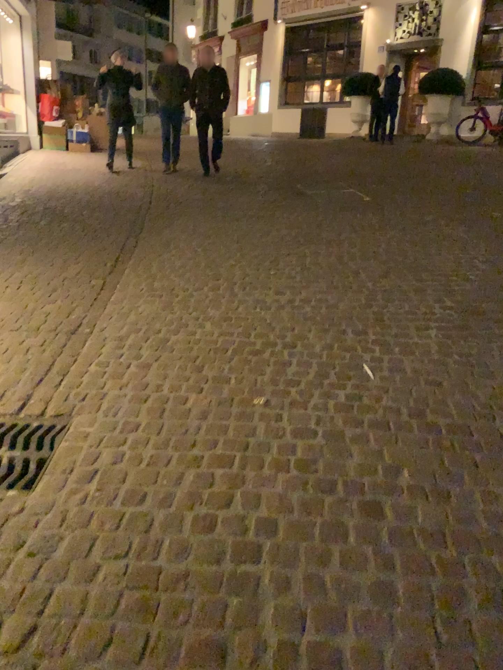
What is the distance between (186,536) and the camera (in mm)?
1800

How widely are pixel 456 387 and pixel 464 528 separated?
3.19ft

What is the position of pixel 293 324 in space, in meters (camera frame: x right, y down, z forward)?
(0.26, -0.02, 3.37)

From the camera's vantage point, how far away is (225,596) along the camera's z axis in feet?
5.18

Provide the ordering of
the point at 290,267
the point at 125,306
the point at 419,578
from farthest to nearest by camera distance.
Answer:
the point at 290,267 → the point at 125,306 → the point at 419,578

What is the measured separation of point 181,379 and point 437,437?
1225mm

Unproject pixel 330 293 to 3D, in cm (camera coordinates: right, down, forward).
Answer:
(55, -24, 386)

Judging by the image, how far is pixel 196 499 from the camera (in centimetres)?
196

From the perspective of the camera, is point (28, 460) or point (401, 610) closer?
point (401, 610)

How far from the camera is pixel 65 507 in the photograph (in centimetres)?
194

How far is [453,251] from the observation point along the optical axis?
4711mm

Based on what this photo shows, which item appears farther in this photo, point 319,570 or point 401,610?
point 319,570

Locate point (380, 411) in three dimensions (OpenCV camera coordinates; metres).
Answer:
(0.58, 0.37, 2.49)

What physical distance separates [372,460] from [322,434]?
0.81 ft

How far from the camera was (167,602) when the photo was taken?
1.57 metres

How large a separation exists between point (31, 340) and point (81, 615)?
6.34 ft

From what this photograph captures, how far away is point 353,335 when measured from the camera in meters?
3.24

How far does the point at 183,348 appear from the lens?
3.07 meters

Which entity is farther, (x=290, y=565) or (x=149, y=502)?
(x=149, y=502)

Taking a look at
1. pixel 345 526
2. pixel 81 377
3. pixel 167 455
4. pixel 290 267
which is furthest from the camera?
pixel 290 267

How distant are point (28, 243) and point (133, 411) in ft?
9.19

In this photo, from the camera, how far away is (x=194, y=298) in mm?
3773

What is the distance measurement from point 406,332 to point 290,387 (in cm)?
98
